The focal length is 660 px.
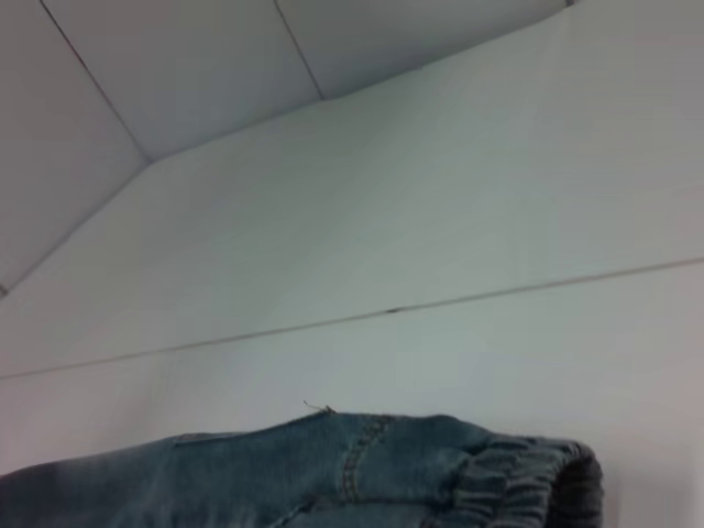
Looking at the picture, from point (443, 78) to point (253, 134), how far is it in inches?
14.10

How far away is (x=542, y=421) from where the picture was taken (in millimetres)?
341

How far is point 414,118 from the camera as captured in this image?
81.0 cm

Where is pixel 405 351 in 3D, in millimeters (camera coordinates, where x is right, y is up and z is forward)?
(31, -57, 440)

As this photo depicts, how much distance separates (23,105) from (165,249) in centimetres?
39.6

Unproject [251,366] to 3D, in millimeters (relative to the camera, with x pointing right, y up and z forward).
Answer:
(-82, -78, 513)

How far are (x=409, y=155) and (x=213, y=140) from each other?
21.65 inches

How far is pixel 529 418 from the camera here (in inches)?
13.64

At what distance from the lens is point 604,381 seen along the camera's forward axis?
0.344m

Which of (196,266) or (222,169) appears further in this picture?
(222,169)

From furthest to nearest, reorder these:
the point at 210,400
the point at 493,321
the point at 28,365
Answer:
the point at 28,365, the point at 210,400, the point at 493,321

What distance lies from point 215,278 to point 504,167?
307 mm

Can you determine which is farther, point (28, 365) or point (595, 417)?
point (28, 365)

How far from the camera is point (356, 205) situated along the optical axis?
674 mm

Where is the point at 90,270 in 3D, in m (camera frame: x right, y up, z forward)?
(-0.357, -0.005, 0.897)

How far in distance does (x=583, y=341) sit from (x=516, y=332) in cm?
4.3

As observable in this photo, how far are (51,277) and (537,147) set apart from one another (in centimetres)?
70.1

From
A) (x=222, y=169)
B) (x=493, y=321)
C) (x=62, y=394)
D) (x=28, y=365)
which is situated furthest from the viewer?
(x=222, y=169)

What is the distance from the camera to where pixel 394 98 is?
90.8cm

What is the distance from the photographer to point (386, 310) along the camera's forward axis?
490 millimetres

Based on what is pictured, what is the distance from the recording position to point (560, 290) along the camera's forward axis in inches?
16.50

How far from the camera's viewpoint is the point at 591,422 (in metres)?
0.327

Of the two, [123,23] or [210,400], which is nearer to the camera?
[210,400]
